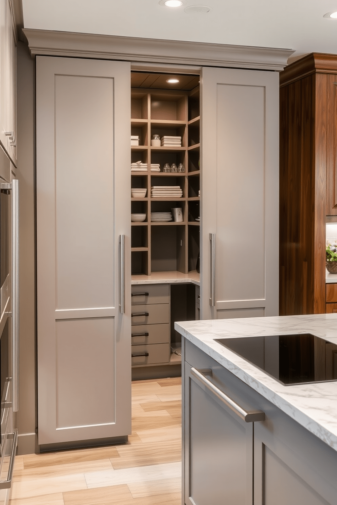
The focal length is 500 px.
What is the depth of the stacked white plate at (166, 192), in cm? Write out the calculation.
Edge pixels: (150, 192), (182, 191)
True size ≈ 30.2 cm
Apparent size = sqrt((182 - 150)^2 + (192 - 191)^2) = 32 px
Depth = focal length * true size / apparent size = 500 * 30.2 / 32 = 471.9 cm
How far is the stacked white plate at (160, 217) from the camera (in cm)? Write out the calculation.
Edge pixels: (150, 217), (172, 216)
True size ≈ 21.0 cm
Apparent size = sqrt((172 - 150)^2 + (217 - 216)^2) = 22 px
Depth = focal length * true size / apparent size = 500 * 21.0 / 22 = 477.3 cm
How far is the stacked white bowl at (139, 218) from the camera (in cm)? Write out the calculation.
Edge pixels: (130, 217), (146, 217)
True size ≈ 14.3 cm
Apparent size = 146 - 130 = 16 px
Depth = focal length * true size / apparent size = 500 * 14.3 / 16 = 446.9 cm
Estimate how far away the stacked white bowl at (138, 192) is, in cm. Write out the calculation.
Edge pixels: (130, 192), (146, 192)
True size ≈ 14.5 cm
Apparent size = 146 - 130 = 16 px
Depth = focal length * true size / apparent size = 500 * 14.5 / 16 = 453.1 cm
